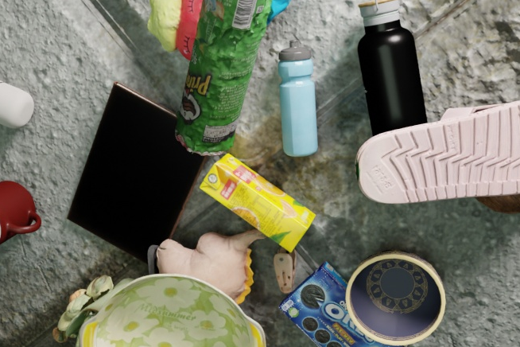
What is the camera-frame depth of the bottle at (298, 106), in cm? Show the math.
Opposite edges: (294, 41), (301, 156)
Actual span across the view ≈ 13.2 cm
Apparent span = √((301 - 294)² + (156 - 41)²) = 115 px
Focal length ≈ 730 px
Distance from the camera = focal length × actual span / apparent span = 730 × 13.2 / 115 = 83.8 cm
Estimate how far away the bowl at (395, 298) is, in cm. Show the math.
Opposite edges: (345, 298), (445, 298)
Actual span across the view ≈ 11.8 cm
Apparent span = 445 - 345 = 100 px
Distance from the camera = focal length × actual span / apparent span = 730 × 11.8 / 100 = 86.1 cm
